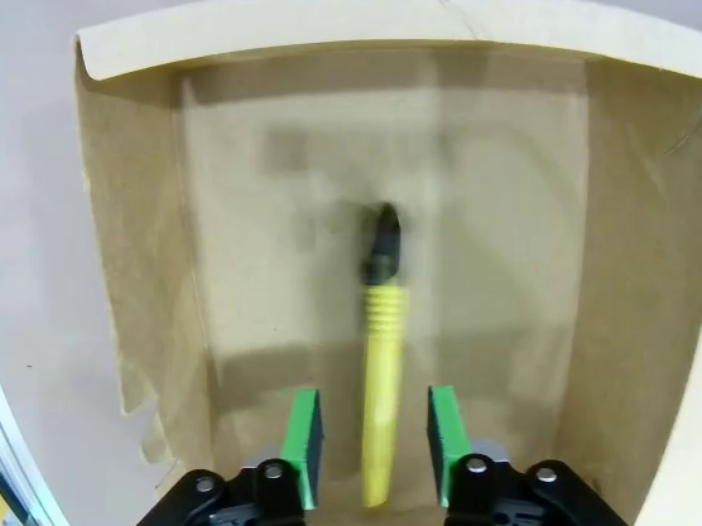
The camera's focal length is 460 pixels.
Of the surface at (484, 280) and the surface at (195, 503), nearest the camera position is the surface at (195, 503).
distance from the surface at (56, 498) to the surface at (159, 297) is roughly 209 millimetres
The camera is separated from the surface at (159, 297) by 145 millimetres.
distance from the yellow-and-black utility knife at (381, 353) to the surface at (195, 503) is roughly 105 millimetres
Between the surface at (578, 197) and the surface at (484, 280), the distance is 60 millimetres.
Relative to the camera, the yellow-and-black utility knife at (381, 353) sits at a depth of 183 millimetres.
Relative to the surface at (234, 35), the surface at (216, 322) is further back by 110 millimetres.
